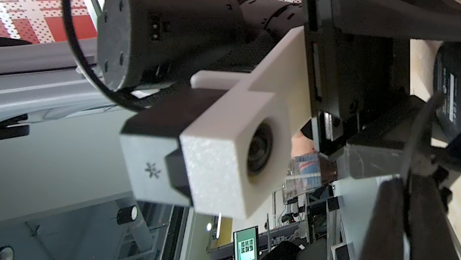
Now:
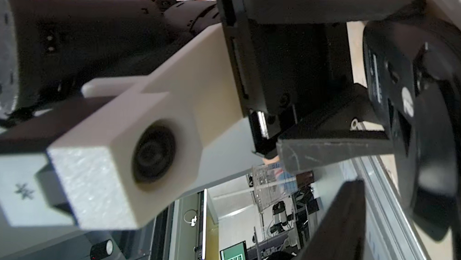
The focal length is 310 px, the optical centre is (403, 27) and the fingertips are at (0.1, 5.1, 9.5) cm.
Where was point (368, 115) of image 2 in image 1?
[435, 132]
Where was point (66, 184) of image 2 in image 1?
[189, 169]
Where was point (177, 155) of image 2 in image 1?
[273, 151]
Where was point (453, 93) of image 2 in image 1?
out of view
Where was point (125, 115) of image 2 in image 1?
[241, 111]
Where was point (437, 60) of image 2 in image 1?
out of view
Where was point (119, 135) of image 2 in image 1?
[241, 131]
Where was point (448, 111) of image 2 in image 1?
out of view
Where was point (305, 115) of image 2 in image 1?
[368, 122]
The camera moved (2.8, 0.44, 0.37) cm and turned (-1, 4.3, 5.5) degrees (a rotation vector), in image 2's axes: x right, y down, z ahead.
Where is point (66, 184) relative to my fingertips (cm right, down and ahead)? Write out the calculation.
Same point in image 1: (189, 169)
Lens distortion: small
With the camera's turn undone = (189, 169) rotated by (1, -4.3, -5.5) degrees = (170, 192)
Parallax in x = 170 - 66 = 104 px
Pixels from centre = 170 - 403 = -233 px
Depth = (focal length * move right - pixels from centre * move ahead) / parallax = (310 * 2.8 - (-233) * 0.37) / 104 = (868 - (-86.21)) / 104 = 954.21 / 104 = 9.2 cm
Right of the camera: about -10.0 cm
Down from the camera: about 4.4 cm
Offset = (right, down, depth) - fingertips = (-10.0, 4.4, 9.2) - (0.1, 5.1, 9.5) = (-10.1, -0.7, -0.3) cm
Is that point where the fingertips would close? no
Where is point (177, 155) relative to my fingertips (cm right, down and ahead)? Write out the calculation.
Same point in image 1: (273, 151)
Lens distortion: small
With the camera's turn undone = (273, 151) rotated by (1, -4.3, -5.5) degrees = (259, 162)
Parallax in x = 259 - 177 = 82 px
Pixels from centre = 259 - 403 = -144 px
Depth = (focal length * move right - pixels from centre * move ahead) / parallax = (310 * 2.8 - (-144) * 0.37) / 82 = (868 - (-53.28)) / 82 = 921.28 / 82 = 11.2 cm
Right of the camera: about -8.2 cm
Down from the camera: about 4.3 cm
Offset = (right, down, depth) - fingertips = (-8.2, 4.3, 11.2) - (0.1, 5.1, 9.5) = (-8.3, -0.8, 1.7) cm
Is that point where the fingertips would close? no
